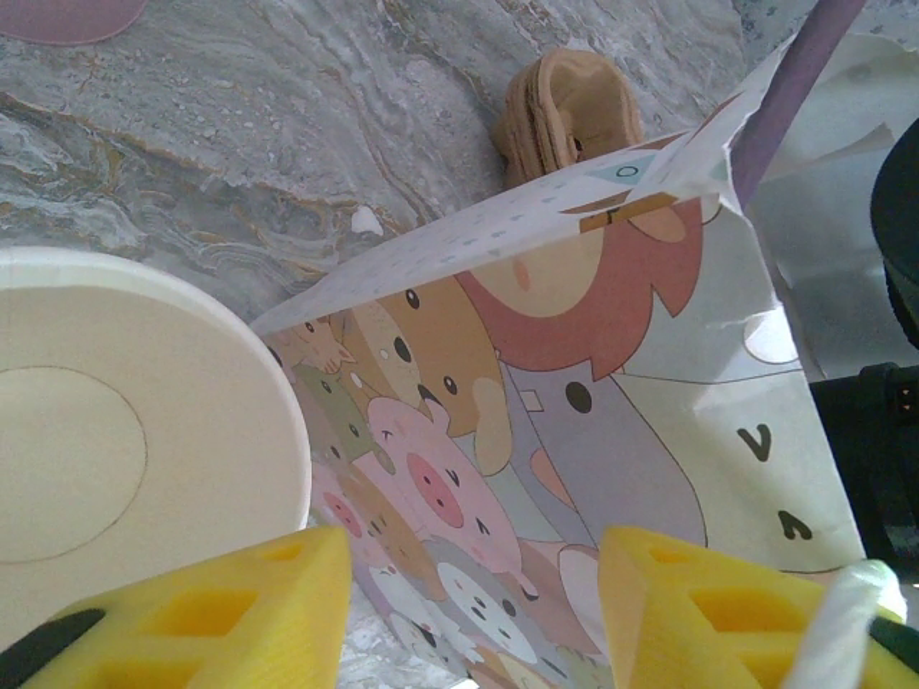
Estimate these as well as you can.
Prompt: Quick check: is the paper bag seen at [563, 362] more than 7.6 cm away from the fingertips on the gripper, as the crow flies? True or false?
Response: false

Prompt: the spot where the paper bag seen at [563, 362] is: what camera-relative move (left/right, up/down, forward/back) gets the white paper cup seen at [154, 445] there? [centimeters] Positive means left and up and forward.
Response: -12.7, +3.1, -7.6

